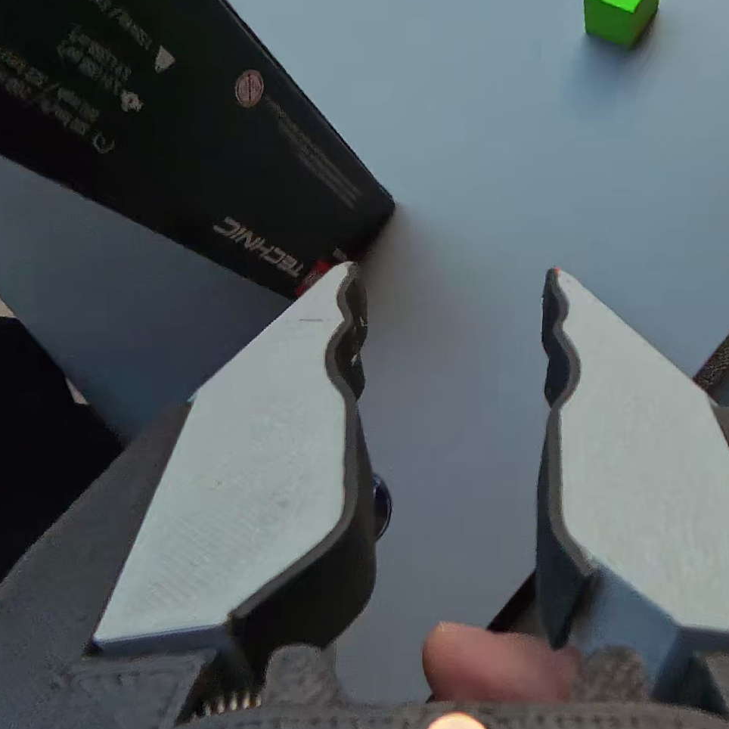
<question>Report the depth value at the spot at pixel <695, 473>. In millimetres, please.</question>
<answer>It's 76 mm away.</answer>
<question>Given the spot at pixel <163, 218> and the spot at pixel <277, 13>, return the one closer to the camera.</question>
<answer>The spot at pixel <163, 218> is in front.</answer>
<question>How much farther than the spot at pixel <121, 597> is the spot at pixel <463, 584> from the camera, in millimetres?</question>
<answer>Around 187 mm, I think.</answer>
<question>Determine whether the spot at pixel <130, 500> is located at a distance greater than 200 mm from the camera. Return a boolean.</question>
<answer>False</answer>
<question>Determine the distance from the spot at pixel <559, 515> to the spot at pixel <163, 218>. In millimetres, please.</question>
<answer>Looks like 169 mm.</answer>
